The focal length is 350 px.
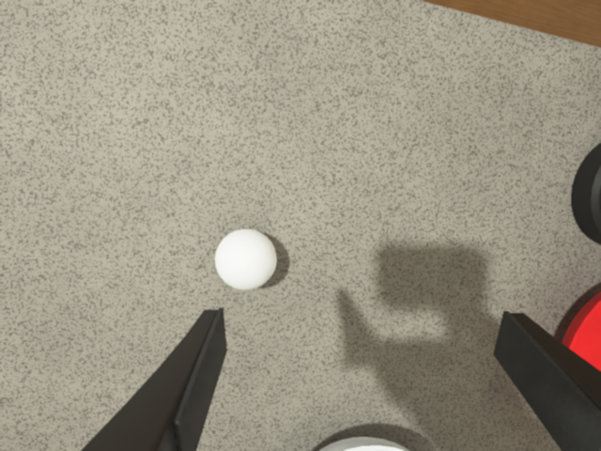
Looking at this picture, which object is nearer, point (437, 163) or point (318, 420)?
point (437, 163)

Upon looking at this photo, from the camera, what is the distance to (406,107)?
24.7 cm

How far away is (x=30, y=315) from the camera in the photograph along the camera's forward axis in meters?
0.239

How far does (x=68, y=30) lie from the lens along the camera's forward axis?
216mm

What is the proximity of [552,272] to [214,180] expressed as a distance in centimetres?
27.4

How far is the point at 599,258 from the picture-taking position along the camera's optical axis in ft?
0.931

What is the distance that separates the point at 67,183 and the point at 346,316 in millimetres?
215

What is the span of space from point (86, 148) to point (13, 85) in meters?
0.055

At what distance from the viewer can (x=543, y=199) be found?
0.270 m

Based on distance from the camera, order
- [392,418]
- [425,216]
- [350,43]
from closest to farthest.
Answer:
[350,43]
[425,216]
[392,418]

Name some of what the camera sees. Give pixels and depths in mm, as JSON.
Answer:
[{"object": "ball", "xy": [245, 259], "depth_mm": 211}]

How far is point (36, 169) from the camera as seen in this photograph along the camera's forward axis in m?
0.226

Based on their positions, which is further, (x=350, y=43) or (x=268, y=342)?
(x=268, y=342)

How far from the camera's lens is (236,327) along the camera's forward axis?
0.257 metres

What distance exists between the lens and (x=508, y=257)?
0.900 feet

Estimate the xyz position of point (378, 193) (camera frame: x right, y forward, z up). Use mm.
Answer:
(57, 254, 24)

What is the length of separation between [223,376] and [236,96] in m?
0.202

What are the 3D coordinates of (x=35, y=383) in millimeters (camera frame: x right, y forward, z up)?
(-188, 247, -112)
